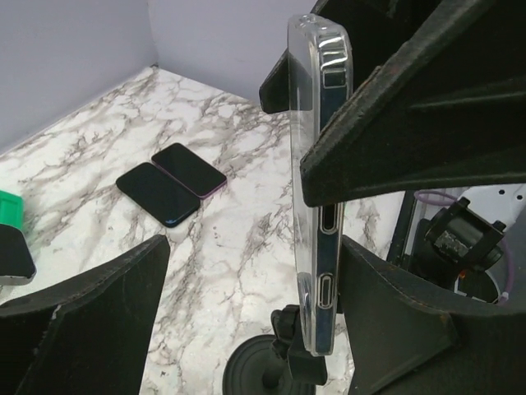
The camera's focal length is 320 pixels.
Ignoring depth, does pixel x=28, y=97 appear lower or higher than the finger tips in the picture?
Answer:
Higher.
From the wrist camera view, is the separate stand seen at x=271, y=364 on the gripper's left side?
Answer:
No.
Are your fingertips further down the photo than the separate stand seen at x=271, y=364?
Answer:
No.
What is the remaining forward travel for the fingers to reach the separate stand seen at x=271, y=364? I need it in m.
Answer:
0.018
